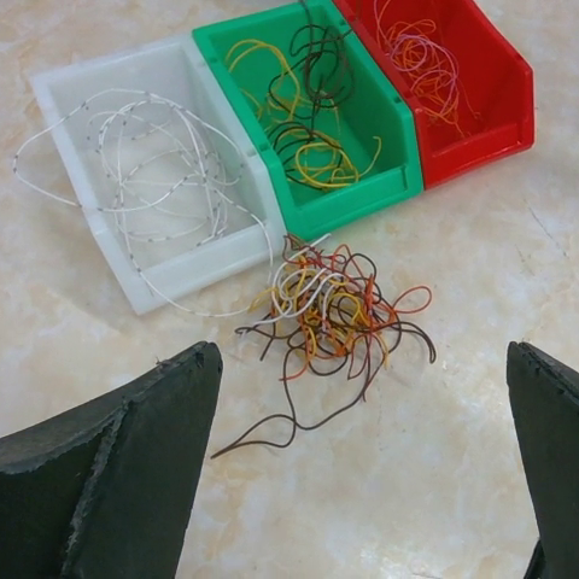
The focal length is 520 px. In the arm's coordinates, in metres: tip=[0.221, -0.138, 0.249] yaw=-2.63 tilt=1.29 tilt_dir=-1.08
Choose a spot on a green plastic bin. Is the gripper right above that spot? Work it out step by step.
Green plastic bin: at (376, 115)
Spot straight below the gripper: (341, 456)
Offset right in the image ≈ 0.024 m
Offset up in the image ≈ 0.255 m
Image right, in the arm's axes = (cos(yaw), sin(yaw)) = (cos(-2.63), sin(-2.63)) = (-0.872, -0.490)
Image up, in the arm's axes = (-sin(yaw), cos(yaw)) = (0.490, -0.872)
Move = offset right · image right + offset up · image up = 0.024 · (-0.872, -0.490) + 0.255 · (0.490, -0.872) = (0.104, -0.234) m
Goal = tip + move = (0.221, -0.138) + (0.104, -0.234) = (0.325, -0.372) m
Length of the move = √(0.104² + (-0.234)²) = 0.256 m
Lined up (within 0.02 m)? 0.256 ≥ 0.02, so no
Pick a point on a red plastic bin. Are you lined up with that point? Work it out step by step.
Red plastic bin: at (497, 77)
Spot straight below the gripper: (341, 456)
Offset right in the image ≈ 0.132 m
Offset up in the image ≈ 0.312 m
Image right, in the arm's axes = (cos(yaw), sin(yaw)) = (cos(-2.63), sin(-2.63)) = (-0.872, -0.490)
Image up, in the arm's axes = (-sin(yaw), cos(yaw)) = (0.490, -0.872)
Move = offset right · image right + offset up · image up = 0.132 · (-0.872, -0.490) + 0.312 · (0.490, -0.872) = (0.038, -0.337) m
Goal = tip + move = (0.221, -0.138) + (0.038, -0.337) = (0.259, -0.475) m
Length of the move = √(0.038² + (-0.337)²) = 0.339 m
Lined up (within 0.02 m)? 0.339 ≥ 0.02, so no
